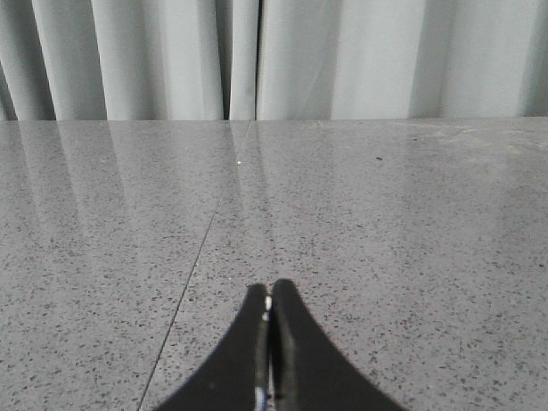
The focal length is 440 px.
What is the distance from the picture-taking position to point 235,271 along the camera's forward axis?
0.991ft

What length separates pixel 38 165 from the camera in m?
0.510

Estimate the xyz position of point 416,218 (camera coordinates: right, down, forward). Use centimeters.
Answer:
(12.0, 1.1, 37.2)

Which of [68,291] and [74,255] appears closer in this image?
[68,291]

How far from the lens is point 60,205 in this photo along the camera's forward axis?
40.6cm

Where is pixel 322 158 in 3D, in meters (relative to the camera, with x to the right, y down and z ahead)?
(0.057, -0.056, 0.519)

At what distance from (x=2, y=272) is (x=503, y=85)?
677mm

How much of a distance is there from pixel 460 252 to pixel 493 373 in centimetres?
11.6

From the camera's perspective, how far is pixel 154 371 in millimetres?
222

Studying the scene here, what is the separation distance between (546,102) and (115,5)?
671 millimetres

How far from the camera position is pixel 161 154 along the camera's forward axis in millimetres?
542

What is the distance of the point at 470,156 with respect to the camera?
517 millimetres

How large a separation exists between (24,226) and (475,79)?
627 mm

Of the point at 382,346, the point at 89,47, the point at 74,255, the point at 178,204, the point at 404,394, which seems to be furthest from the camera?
the point at 89,47

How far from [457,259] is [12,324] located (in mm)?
287

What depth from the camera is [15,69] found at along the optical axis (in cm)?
68.5

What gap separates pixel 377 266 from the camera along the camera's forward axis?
30.7 cm

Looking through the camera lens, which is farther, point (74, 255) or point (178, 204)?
point (178, 204)

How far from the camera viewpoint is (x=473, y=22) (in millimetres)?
631

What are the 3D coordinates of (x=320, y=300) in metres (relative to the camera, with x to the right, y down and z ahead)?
(0.028, 0.058, 0.272)

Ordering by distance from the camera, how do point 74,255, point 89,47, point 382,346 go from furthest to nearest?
1. point 89,47
2. point 74,255
3. point 382,346

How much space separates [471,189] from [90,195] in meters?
0.370

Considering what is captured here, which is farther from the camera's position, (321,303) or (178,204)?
(178,204)
